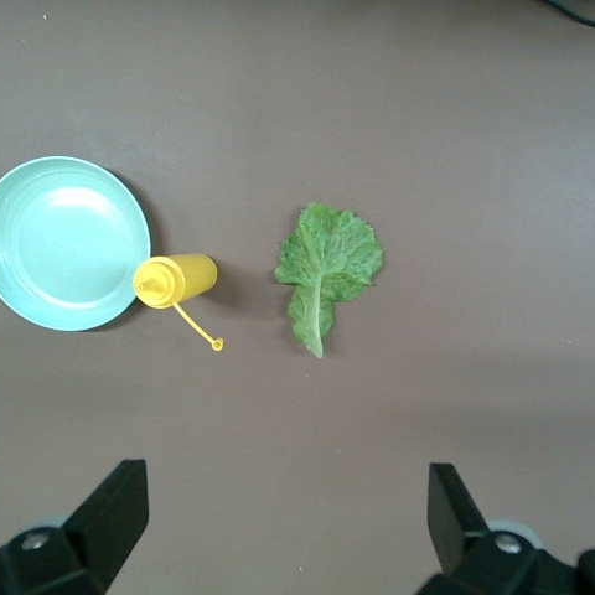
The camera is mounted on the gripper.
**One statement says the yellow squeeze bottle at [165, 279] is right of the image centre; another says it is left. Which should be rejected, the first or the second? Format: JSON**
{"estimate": "the first"}

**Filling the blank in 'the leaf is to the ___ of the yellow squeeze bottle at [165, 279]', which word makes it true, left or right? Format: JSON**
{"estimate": "right"}

